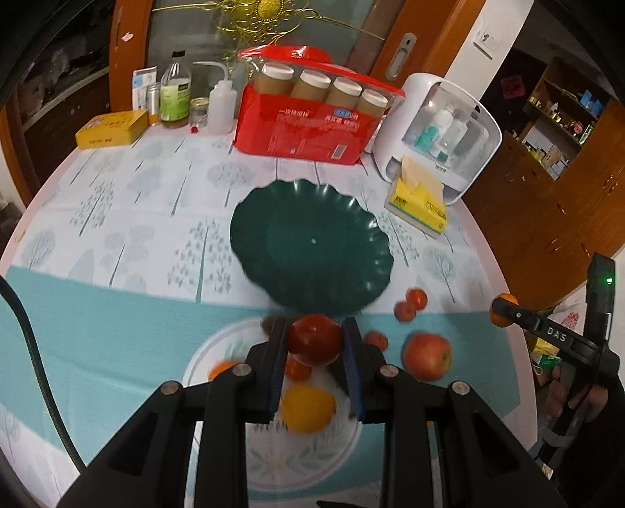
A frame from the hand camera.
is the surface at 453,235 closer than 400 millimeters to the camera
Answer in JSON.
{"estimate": false}
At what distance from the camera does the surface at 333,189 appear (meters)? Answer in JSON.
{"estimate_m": 0.404}
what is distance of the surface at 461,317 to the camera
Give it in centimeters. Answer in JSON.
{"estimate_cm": 36.9}
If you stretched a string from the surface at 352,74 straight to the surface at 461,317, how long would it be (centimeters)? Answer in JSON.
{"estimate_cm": 48.8}
